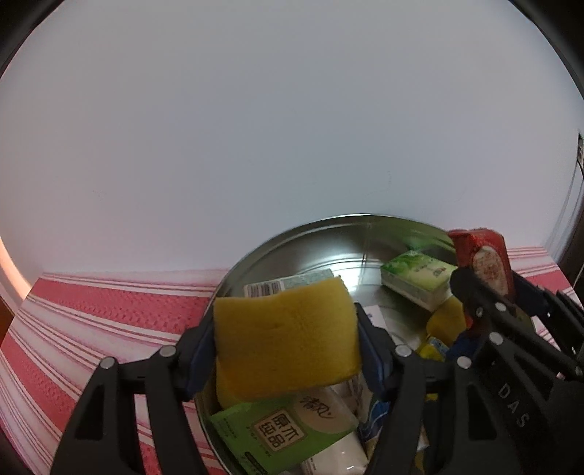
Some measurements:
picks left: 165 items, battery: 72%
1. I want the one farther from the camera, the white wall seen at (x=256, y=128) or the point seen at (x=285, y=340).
the white wall
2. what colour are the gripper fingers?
The gripper fingers are black.
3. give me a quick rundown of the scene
A round metal container filled with assorted items, some of them green, sits on a red striped surface in front of a plain pale wall. Black ribbed gripper fingers reach in from the bottom and right edges. A shiny amber-coloured item is in front of the container, near the fingers.
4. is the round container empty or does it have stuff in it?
It has stuff in it
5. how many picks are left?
There are 165 items left to pick.
